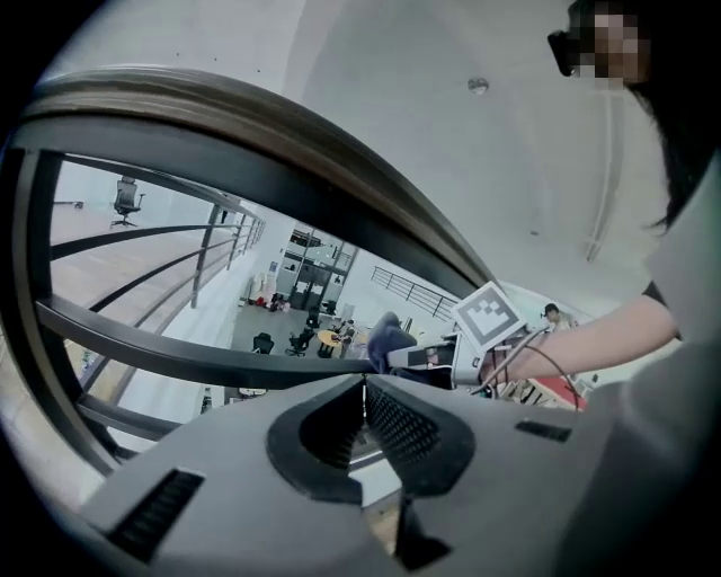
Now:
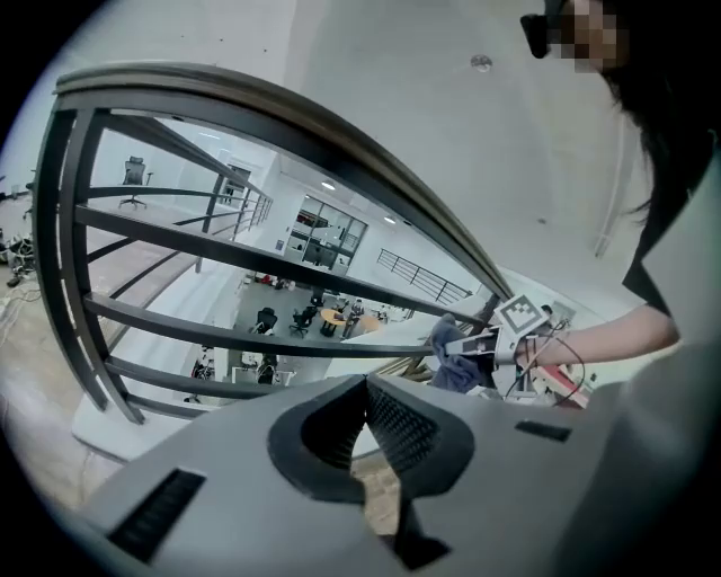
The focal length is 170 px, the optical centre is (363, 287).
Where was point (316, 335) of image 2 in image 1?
[313, 357]
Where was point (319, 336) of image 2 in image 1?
[316, 358]
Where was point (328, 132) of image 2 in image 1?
[407, 213]
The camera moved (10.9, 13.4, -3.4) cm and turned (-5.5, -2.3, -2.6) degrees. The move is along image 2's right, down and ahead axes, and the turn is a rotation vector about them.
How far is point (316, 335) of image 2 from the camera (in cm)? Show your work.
Match in image 1: (313, 357)
Lens distortion: small
Corrected for the turn = (313, 357) rotated by (5.5, 2.3, 2.6) degrees = (319, 336)
Shift in x = 319 - 316 = 3 px, too small to triangulate
Depth by eye ≈ 603.8 cm
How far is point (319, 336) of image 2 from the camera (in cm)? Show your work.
Match in image 1: (316, 358)
Lens distortion: small
Corrected for the turn = (316, 358) rotated by (5.5, 2.3, 2.6) degrees = (322, 337)
Shift in x = 322 - 319 = 3 px, too small to triangulate
Depth by eye ≈ 605.4 cm
